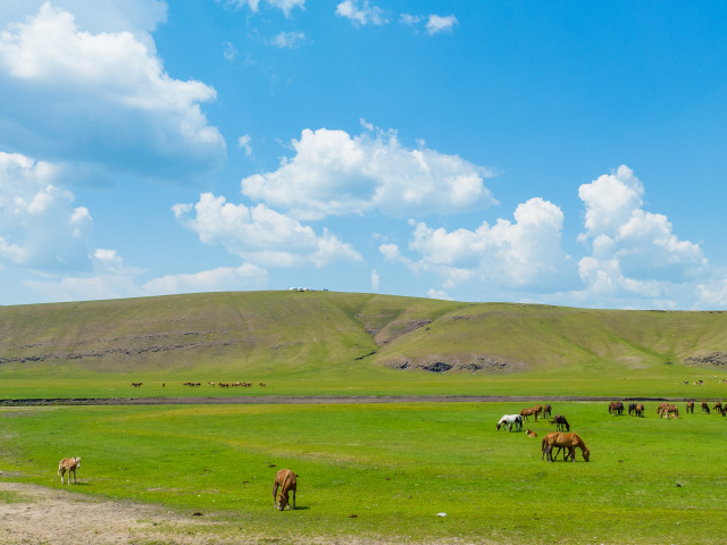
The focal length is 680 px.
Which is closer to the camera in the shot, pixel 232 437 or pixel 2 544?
pixel 2 544

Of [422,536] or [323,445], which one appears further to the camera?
[323,445]

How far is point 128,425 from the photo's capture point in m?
68.7

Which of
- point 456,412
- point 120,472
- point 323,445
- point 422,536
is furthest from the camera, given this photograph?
point 456,412

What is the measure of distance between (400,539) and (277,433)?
3640cm

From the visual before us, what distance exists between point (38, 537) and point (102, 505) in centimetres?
558

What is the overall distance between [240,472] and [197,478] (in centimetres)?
222

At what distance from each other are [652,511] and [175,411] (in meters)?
68.1

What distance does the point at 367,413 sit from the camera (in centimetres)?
7226

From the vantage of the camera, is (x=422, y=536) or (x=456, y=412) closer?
(x=422, y=536)

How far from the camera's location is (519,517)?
2519 centimetres

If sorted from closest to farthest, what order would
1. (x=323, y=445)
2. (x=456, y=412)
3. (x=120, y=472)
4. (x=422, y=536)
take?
(x=422, y=536) → (x=120, y=472) → (x=323, y=445) → (x=456, y=412)

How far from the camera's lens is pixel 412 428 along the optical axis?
58.2 metres

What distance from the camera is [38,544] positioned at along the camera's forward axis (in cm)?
2380

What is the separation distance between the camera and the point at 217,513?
91.5 ft

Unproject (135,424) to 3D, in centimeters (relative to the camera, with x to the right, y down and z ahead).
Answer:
(-2120, 1475, 6990)

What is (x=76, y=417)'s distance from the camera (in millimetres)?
77827

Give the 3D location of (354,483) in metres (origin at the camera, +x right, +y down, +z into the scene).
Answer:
(-0.20, 10.48, 34.06)

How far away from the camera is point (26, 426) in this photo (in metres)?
68.2

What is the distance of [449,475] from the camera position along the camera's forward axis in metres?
35.2

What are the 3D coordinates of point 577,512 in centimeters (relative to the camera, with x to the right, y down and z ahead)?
(845, 948, 2558)

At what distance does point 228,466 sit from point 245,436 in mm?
15298

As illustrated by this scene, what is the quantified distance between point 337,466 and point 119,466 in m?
13.1
